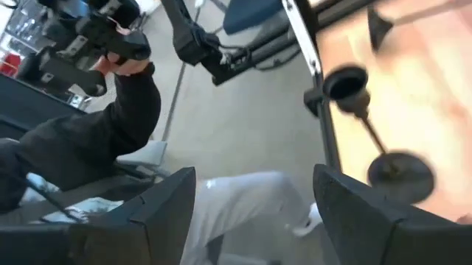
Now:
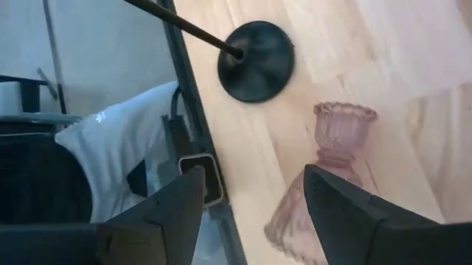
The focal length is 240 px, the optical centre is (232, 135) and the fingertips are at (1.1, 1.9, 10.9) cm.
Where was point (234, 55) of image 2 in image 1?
[394, 169]
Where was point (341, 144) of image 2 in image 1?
out of view
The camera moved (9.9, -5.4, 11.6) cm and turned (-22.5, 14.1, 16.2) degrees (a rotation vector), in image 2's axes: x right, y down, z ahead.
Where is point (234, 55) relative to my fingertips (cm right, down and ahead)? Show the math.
In image 1: (394, 169)
Lens distortion: small
Without the rotation = (394, 169) rotated by (22.5, -14.1, -16.2) degrees = (315, 39)
Parallax in x = 315 - 234 = 81 px
Pixels from centre = 315 - 232 = 83 px
Depth = (focal length * move right - pixels from centre * move ahead) / parallax = (240 * 9.9 - 83 * 11.6) / 81 = (2376 - 962.8) / 81 = 1413.2 / 81 = 17.4 cm
Right of the camera = (x - centre x) * depth / focal length = (234 - 232) * 17.4 / 240 = 0.1 cm
Down from the camera = (y - centre y) * depth / focal length = (55 - 135) * 17.4 / 240 = -5.8 cm
Offset = (right, down, depth) - fingertips = (0.1, -5.8, 17.4) - (1.1, 1.9, 10.9) = (-1.0, -7.7, 6.5) cm
Between the fingers? no
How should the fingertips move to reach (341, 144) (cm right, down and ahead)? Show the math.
In image 1: out of view, so can't triangulate
Depth ~ 14.7 cm
Right of the camera = (x - centre x) * depth / focal length = (341 - 232) * 14.7 / 240 = 6.7 cm
Down from the camera = (y - centre y) * depth / focal length = (144 - 135) * 14.7 / 240 = 0.6 cm
Offset = (right, down, depth) - fingertips = (6.7, 0.6, 14.7) - (1.1, 1.9, 10.9) = (5.6, -1.3, 3.8) cm
Between the fingers? no
